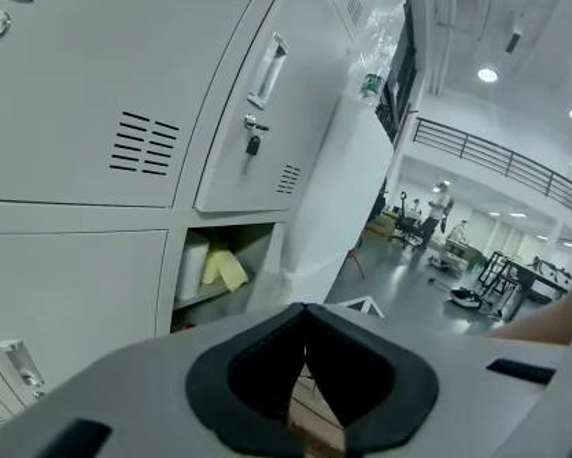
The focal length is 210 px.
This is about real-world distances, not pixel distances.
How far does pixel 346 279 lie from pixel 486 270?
377.6 cm

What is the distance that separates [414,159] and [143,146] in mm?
5684

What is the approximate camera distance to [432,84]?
12.776 ft

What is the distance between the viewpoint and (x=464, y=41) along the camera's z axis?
7.799ft

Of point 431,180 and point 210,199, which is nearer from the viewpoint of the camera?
point 210,199

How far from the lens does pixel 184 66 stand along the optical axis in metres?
0.175

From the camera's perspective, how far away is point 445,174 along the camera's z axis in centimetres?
413.2

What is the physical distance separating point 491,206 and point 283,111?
19.750 feet

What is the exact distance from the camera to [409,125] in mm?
4363

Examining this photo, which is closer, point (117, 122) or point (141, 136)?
point (117, 122)

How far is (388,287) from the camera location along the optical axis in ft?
6.593

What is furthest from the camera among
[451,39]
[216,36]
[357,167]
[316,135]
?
[451,39]

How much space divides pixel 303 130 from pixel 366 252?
8.905ft

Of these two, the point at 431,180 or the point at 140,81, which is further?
the point at 431,180

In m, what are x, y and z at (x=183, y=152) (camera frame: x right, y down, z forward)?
(-0.128, -0.091, 0.231)

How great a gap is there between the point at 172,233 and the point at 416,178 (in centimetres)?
556.2

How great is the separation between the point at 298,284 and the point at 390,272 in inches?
89.27

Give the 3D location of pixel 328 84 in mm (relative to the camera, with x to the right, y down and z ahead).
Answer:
(89, -315, 378)

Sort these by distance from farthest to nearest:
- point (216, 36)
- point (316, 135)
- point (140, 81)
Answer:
point (316, 135)
point (216, 36)
point (140, 81)

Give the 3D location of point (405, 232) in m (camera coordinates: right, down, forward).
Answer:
(2.619, 0.122, 4.144)

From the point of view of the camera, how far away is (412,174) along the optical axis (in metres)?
4.523

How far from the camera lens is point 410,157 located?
451.6 centimetres

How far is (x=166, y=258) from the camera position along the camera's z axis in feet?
0.932
